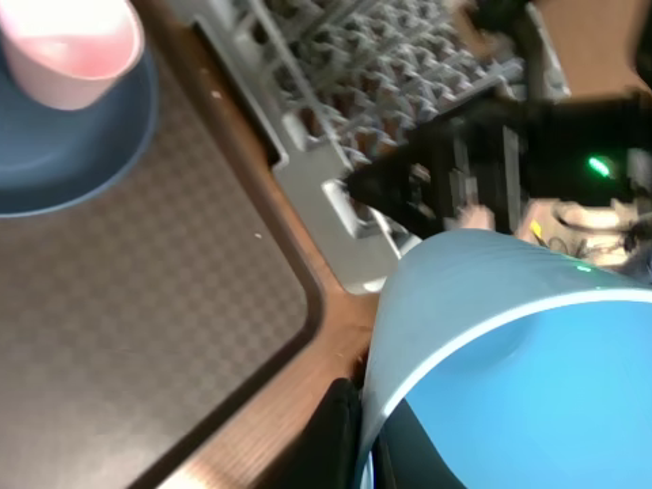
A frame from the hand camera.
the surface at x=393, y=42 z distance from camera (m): 0.560
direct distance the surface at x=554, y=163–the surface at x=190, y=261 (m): 0.299
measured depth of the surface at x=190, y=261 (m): 0.395
